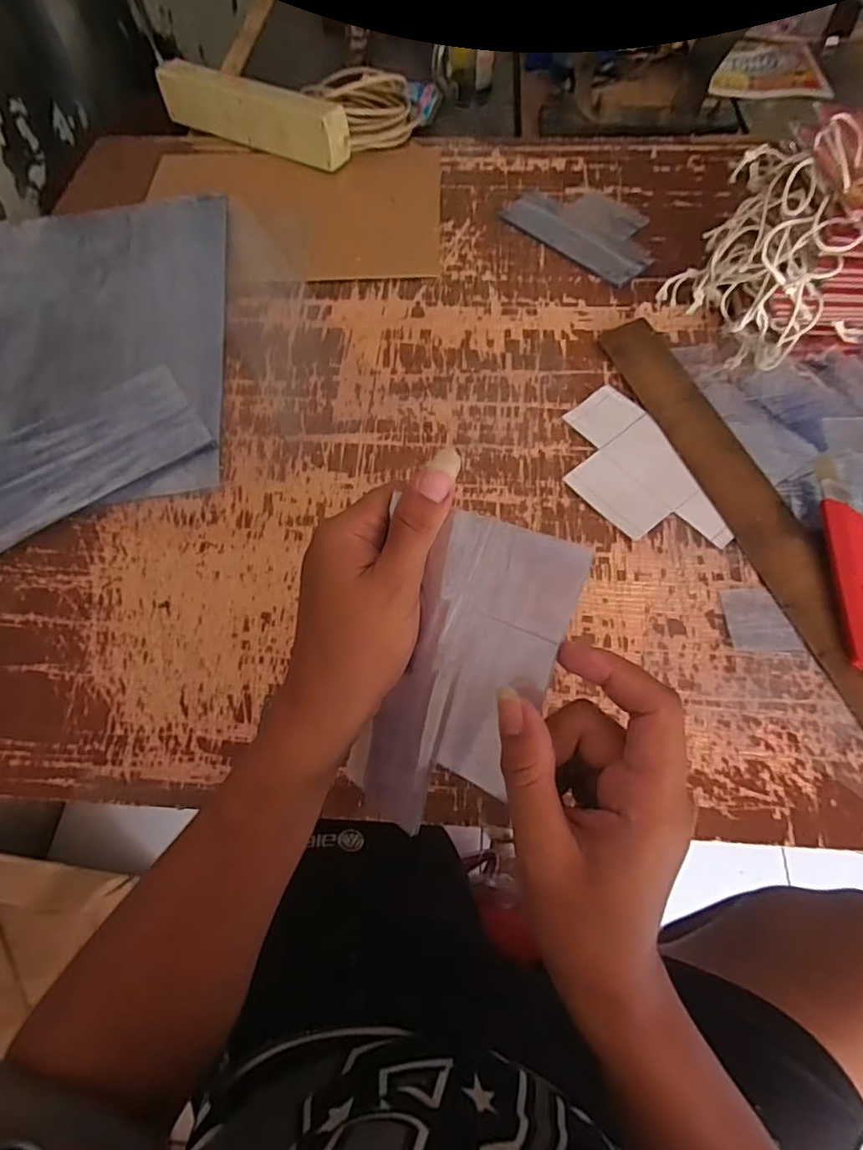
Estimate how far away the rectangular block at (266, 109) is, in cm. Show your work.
Edges: (157, 83), (350, 143)
Real span ≈ 23.9 cm
Span in pixels = √((350 - 157)² + (143 - 83)²) = 202 px
Focal length ≈ 550 px
Distance from the camera = focal length · real span / span in pixels = 550 · 23.9 / 202 = 65.1 cm
